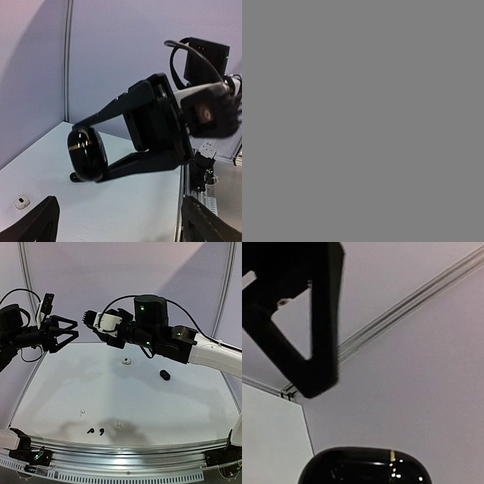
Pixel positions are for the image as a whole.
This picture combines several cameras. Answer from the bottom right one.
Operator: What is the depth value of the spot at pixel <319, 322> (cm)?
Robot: 11.8 centimetres
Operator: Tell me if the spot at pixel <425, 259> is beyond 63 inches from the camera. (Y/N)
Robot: N
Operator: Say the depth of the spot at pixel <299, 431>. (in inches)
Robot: 29.9 inches
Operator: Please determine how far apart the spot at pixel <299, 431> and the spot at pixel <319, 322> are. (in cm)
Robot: 69.0 centimetres
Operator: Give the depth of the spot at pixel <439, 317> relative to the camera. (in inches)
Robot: 27.3 inches
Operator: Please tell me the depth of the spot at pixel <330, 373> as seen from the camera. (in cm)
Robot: 11.3 centimetres
